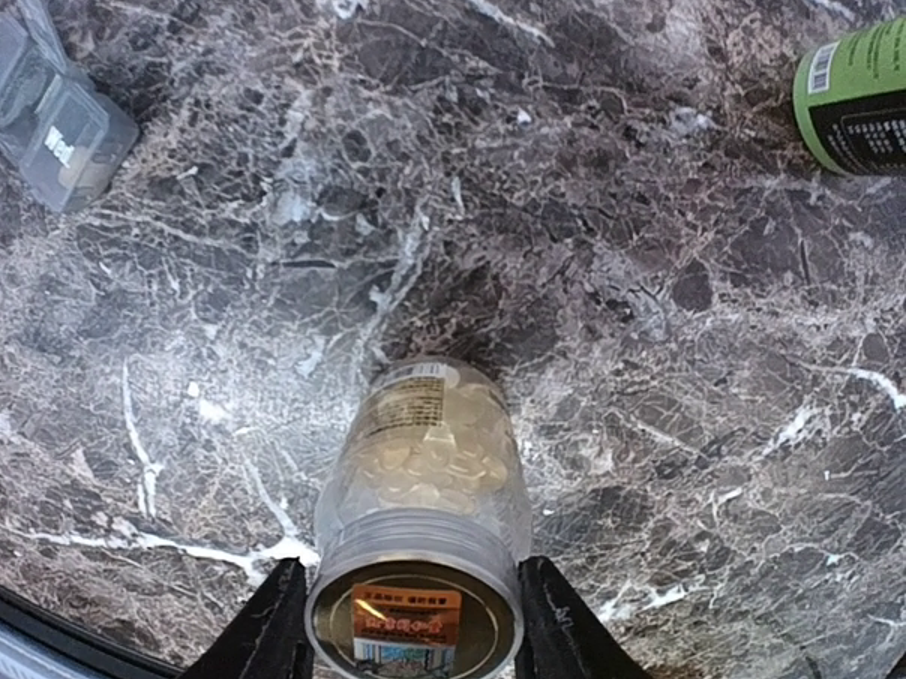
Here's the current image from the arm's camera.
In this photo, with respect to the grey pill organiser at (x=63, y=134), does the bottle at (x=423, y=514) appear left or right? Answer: Right
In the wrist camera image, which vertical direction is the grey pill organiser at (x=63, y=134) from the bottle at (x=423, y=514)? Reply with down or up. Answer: Up
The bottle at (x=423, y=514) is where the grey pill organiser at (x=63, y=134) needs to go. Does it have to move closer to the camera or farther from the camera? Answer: Closer
